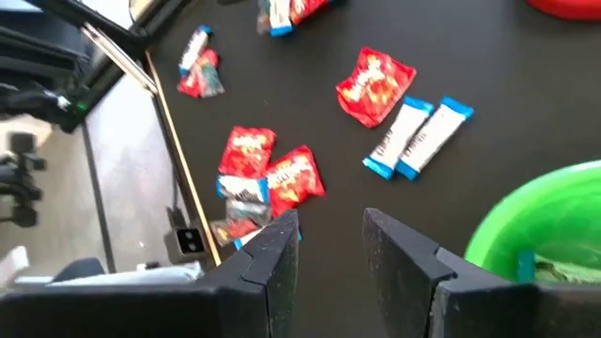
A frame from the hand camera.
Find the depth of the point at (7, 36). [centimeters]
The depth is 206.0 centimeters.
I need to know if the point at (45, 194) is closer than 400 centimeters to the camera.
Yes.
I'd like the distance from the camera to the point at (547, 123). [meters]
Maybe 0.287 meters.
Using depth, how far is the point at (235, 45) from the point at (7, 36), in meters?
I'd say 2.565 meters.
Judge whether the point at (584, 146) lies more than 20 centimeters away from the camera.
Yes.
